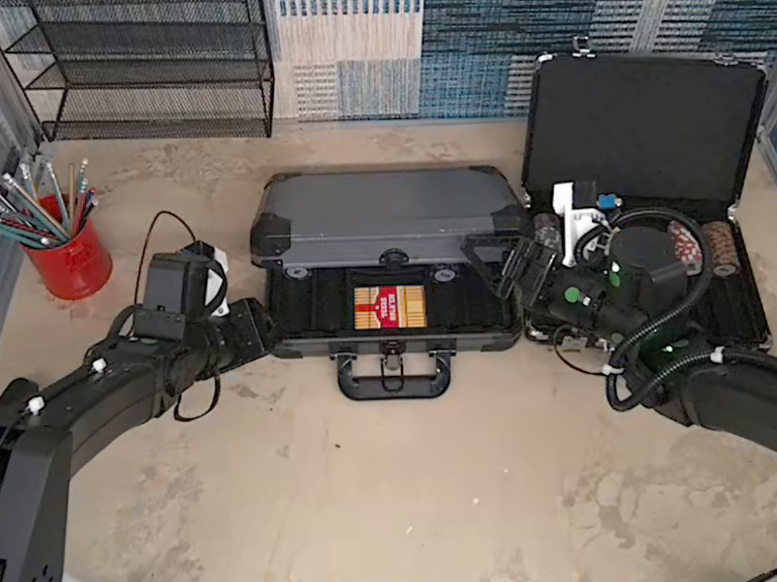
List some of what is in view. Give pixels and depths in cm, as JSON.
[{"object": "red metal pencil bucket", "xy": [79, 267], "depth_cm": 97.9}, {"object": "black mesh shelf rack", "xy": [116, 24], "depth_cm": 112.1}, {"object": "brown poker chip stack", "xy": [721, 259], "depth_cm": 101.3}]
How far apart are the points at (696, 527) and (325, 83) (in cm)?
78.5
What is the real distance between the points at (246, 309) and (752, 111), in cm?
70.6
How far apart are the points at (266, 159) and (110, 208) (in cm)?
24.4
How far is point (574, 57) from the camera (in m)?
0.996
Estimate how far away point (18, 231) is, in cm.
96.1
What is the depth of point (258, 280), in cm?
100.7
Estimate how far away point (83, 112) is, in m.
1.247
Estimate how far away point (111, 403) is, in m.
0.582
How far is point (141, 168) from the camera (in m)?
1.185
